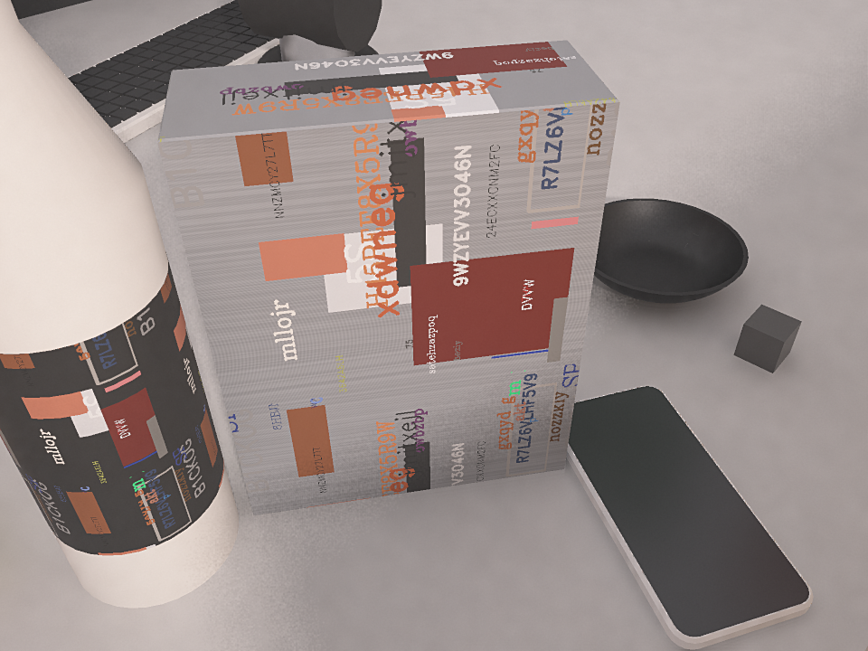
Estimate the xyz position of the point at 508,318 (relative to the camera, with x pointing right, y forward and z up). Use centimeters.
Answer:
(3.1, 32.8, 0.3)

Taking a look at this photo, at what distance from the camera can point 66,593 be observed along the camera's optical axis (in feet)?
1.15

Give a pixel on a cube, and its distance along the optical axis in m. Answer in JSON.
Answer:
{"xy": [767, 338], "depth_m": 0.444}

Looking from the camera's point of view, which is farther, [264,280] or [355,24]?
[355,24]

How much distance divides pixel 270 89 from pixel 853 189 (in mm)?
506

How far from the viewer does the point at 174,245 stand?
0.56m

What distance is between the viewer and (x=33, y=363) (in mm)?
250

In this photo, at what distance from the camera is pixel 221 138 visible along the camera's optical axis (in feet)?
0.84

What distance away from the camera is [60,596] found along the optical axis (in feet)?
1.14

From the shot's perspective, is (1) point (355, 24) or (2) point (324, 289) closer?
(2) point (324, 289)

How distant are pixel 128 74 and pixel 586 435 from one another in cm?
59.1

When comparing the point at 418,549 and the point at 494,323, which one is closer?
the point at 494,323

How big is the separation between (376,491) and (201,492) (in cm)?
9.0

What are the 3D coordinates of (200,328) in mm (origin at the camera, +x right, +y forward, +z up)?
(-145, 488, -2)

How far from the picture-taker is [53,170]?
0.743ft

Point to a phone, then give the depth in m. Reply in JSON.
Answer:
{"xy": [680, 521], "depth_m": 0.366}

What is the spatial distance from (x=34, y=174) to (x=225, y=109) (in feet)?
0.23

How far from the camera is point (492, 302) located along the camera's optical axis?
320 mm

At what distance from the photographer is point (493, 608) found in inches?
13.46
